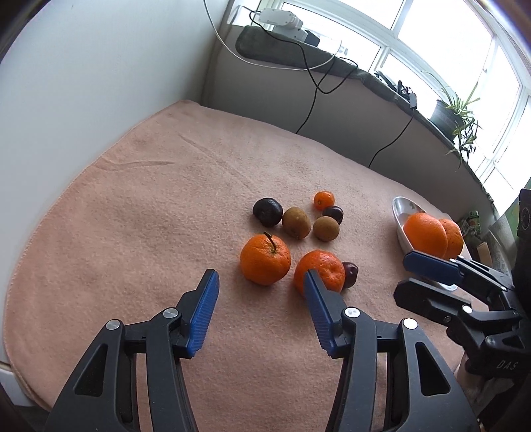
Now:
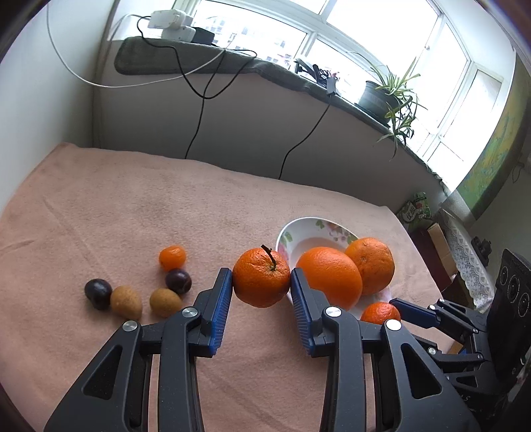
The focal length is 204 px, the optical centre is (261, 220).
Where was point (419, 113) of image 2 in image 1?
[478, 134]
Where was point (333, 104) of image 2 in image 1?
[415, 117]
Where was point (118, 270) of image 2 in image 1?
[278, 200]
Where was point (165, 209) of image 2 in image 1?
[306, 168]
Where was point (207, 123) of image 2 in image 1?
[316, 114]
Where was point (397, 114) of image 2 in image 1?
[462, 131]
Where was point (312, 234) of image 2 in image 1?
[407, 211]
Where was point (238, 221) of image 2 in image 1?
[357, 190]
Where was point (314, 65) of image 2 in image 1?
[399, 81]
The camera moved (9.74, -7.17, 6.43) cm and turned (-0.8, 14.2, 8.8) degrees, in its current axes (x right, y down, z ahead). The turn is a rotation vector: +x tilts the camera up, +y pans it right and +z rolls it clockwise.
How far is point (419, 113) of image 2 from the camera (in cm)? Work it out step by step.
Match in image 1: (478, 134)
Lens distortion: too large to triangulate
Depth ≈ 121.5 cm
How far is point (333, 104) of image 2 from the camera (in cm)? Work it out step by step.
Match in image 1: (415, 117)
Lens distortion: too large to triangulate
Depth ≈ 41.5 cm
